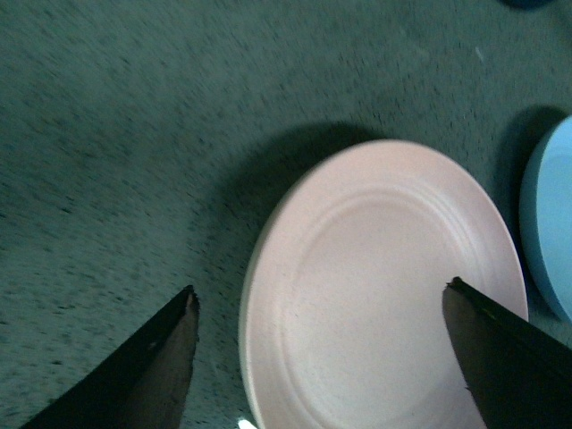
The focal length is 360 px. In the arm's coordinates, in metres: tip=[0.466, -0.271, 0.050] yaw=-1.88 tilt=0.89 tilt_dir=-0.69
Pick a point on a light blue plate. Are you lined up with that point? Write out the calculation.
Light blue plate: at (549, 273)
Going straight down, the gripper lands at: (214, 307)
Error right in the image ~ 0.296 m
Error up in the image ~ 0.037 m
Image right, in the arm's axes = (cos(yaw), sin(yaw)) = (cos(-1.88), sin(-1.88)) = (-0.304, -0.953)
Image up, in the arm's axes = (-sin(yaw), cos(yaw)) = (0.953, -0.304)
Move = error right * image right + error up * image up = 0.296 * (-0.304, -0.953) + 0.037 * (0.953, -0.304) = (-0.055, -0.293) m
Target = tip + move = (0.466, -0.271) + (-0.055, -0.293) = (0.411, -0.564) m
Distance to move = sqrt((-0.055)**2 + (-0.293)**2) = 0.298 m
Lined up (within 0.02 m)? 0.298 >= 0.02, so no
